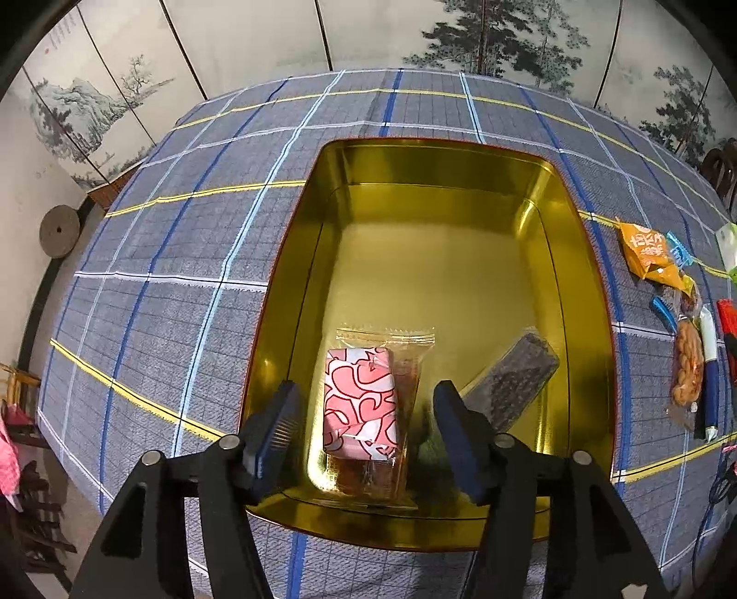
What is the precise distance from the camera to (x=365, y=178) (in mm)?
213

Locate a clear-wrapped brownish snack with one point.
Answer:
[406,383]

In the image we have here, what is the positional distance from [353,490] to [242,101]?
1.850 ft

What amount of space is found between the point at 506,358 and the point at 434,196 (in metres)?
0.14

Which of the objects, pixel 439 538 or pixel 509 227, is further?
pixel 509 227

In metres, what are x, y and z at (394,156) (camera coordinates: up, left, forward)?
(0.117, -0.020, 0.189)

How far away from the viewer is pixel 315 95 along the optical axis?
1.068 feet

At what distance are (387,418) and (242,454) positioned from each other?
0.195ft

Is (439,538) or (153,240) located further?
(153,240)

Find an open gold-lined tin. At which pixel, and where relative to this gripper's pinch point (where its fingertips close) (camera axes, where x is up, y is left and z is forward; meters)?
(442, 194), offset (0.131, -0.061, 0.079)

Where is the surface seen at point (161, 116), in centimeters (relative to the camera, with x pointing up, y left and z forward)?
(87.8, 91.6, 77.8)

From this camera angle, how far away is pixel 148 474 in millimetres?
52

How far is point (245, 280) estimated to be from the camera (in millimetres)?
199

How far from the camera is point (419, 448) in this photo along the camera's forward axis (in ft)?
0.47

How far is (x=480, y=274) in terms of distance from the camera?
181 mm

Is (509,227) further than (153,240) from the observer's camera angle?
No

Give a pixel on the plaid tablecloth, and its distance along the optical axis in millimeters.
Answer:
[184,258], 218 millimeters

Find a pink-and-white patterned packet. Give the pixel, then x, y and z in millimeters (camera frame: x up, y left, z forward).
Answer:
[360, 403], at (-37, 3, 111)

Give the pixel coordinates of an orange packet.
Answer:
(647, 251)

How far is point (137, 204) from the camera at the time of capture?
0.919 feet

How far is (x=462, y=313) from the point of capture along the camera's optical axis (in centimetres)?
17.2

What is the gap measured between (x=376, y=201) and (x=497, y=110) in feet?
0.81
